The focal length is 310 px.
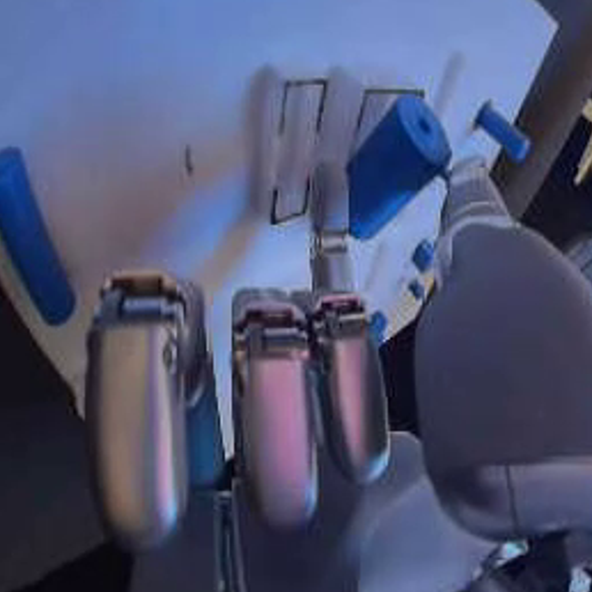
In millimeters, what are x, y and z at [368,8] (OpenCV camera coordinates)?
(24, -95, 103)

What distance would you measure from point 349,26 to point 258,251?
0.099 m

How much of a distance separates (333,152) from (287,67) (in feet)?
0.119

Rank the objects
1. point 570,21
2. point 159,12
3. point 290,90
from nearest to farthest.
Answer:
point 159,12, point 290,90, point 570,21

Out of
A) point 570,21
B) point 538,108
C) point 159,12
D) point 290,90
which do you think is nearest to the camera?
point 159,12

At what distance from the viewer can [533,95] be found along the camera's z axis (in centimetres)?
22.2

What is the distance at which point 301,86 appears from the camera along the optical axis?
10.3 cm

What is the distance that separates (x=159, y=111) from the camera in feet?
0.314

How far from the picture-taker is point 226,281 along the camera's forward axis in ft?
0.542

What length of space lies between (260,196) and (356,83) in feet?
0.197

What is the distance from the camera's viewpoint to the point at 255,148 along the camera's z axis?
0.125 meters

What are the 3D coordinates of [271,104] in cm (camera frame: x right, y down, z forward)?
(-1.2, -6.0, 11.5)

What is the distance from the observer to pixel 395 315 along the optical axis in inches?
14.67

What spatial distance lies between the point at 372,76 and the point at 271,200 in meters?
0.067

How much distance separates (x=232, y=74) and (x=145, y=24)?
34 millimetres

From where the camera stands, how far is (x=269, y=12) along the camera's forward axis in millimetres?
90

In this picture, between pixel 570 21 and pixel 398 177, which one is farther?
pixel 570 21

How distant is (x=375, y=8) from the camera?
10.4 centimetres

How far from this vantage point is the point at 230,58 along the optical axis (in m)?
0.096

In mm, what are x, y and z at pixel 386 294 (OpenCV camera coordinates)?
(92, 0, 306)

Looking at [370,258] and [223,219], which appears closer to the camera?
[223,219]

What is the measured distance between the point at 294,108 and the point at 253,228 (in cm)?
5.7

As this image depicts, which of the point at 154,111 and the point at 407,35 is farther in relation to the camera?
the point at 407,35
